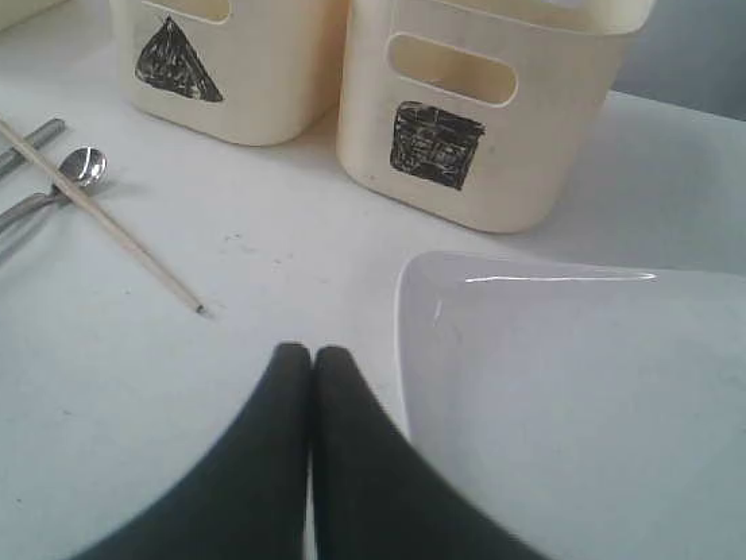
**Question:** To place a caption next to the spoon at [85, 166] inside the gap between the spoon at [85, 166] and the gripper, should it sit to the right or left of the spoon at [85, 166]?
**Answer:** right

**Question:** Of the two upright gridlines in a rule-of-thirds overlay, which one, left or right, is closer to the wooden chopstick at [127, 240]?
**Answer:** left

